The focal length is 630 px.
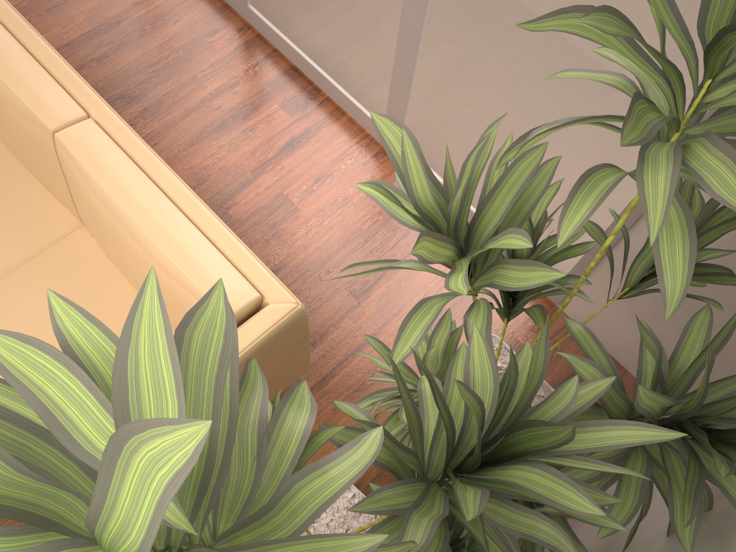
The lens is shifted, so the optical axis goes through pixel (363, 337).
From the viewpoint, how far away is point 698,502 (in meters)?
1.11

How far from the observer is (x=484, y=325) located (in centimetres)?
137

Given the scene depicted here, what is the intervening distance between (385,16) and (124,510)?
225cm

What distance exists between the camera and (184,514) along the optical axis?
611mm

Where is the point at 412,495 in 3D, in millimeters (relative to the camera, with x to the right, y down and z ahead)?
(97, 312, 1251)

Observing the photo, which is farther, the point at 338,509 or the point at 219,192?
the point at 219,192

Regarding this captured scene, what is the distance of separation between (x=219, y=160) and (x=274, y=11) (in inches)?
28.3

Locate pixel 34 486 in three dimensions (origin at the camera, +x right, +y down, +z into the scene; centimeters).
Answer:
(-29, 13, 55)

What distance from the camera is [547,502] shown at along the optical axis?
111cm

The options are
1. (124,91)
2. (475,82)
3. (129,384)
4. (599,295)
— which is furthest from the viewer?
(124,91)

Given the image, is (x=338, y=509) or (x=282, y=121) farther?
(x=282, y=121)

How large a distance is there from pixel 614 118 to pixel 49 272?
1.86m

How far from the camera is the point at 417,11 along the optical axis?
7.04 feet

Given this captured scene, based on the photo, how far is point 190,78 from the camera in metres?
2.98

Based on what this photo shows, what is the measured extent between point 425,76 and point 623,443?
5.77ft

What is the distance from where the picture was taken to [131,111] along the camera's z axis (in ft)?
9.50

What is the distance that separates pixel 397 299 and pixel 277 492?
1.91m

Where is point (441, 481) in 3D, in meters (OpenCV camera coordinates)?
(0.16, 0.30, 1.31)

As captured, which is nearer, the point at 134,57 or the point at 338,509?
the point at 338,509

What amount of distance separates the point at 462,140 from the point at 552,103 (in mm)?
512

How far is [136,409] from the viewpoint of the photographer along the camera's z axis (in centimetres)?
58

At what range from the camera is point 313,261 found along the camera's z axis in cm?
270

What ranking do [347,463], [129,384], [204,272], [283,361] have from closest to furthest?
[129,384], [347,463], [204,272], [283,361]
